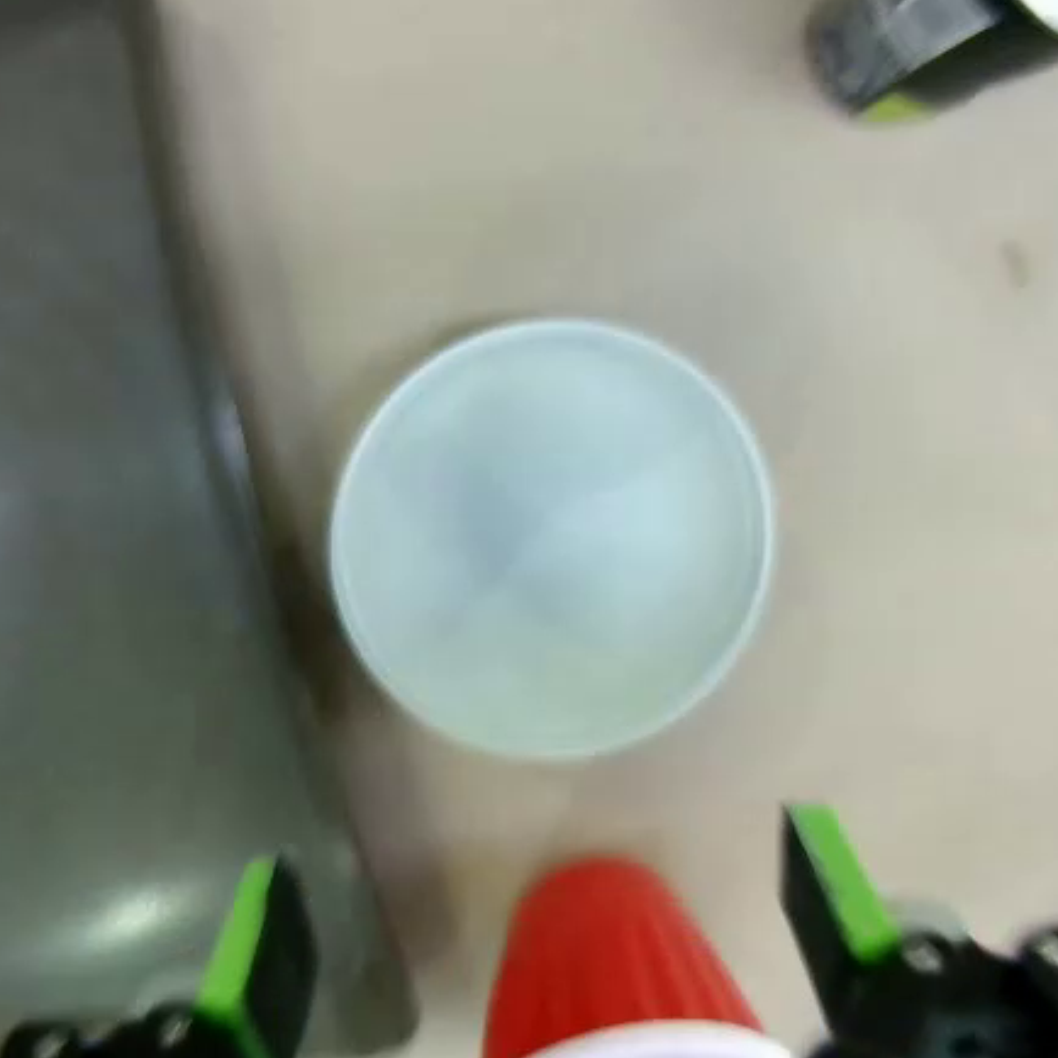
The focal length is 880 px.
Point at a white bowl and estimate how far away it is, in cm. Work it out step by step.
Pixel: (552, 530)
Edge pixels: (552, 320), (552, 759)
Size in the image = 759 - 320 = 439 px
Actual size ≈ 12.4 cm
Depth = focal length * actual size / size in the image = 880 * 12.4 / 439 = 24.9 cm
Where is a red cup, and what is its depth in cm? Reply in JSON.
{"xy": [608, 954], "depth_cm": 22.9}
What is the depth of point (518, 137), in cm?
24.4
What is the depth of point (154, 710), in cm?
26.8
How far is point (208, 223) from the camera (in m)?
0.244
